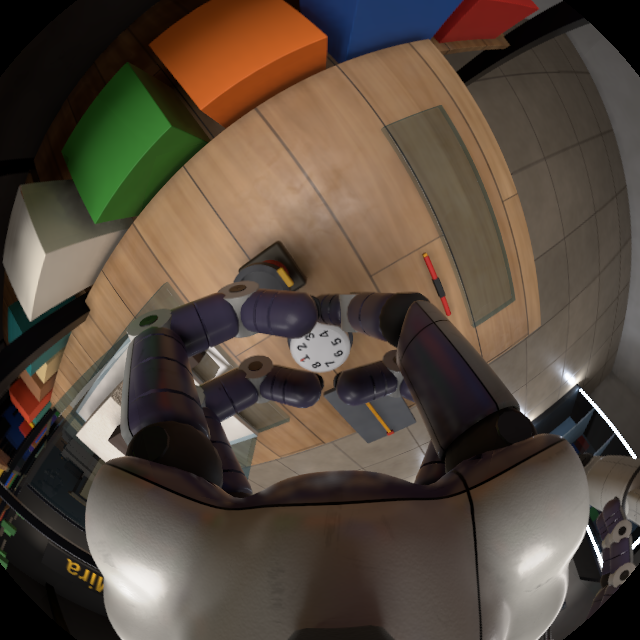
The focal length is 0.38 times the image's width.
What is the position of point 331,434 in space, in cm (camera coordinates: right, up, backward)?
(2.9, -29.1, -56.8)

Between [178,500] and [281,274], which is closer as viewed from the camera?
[178,500]

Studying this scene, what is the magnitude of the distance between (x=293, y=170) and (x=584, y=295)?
2688 millimetres

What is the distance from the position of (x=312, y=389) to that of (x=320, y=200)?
29.2 centimetres

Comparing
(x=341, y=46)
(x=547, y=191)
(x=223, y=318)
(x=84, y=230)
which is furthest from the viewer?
(x=547, y=191)

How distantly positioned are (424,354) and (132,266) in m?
0.517

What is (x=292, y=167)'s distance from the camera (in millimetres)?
313

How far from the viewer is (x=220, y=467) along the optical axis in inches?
2.28

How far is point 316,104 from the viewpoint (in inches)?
10.41

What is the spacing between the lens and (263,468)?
2.142 metres

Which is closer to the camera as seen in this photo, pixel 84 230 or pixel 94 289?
pixel 84 230

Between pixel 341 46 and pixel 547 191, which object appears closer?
pixel 341 46

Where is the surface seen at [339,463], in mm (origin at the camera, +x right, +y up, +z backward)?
(190, -1399, -2072)

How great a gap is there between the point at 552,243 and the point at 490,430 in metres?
2.041

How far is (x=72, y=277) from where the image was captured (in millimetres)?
288

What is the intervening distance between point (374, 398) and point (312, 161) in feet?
1.088

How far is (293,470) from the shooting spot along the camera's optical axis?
2.142 m

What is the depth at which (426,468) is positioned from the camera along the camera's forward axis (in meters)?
0.096

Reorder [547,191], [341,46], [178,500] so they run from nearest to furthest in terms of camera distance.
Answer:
[178,500] < [341,46] < [547,191]

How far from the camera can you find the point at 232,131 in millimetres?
280

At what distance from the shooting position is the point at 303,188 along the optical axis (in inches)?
12.90

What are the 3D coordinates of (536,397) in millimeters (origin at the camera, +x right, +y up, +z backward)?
(2373, -849, -1804)

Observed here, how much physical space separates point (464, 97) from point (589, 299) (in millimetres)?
2605
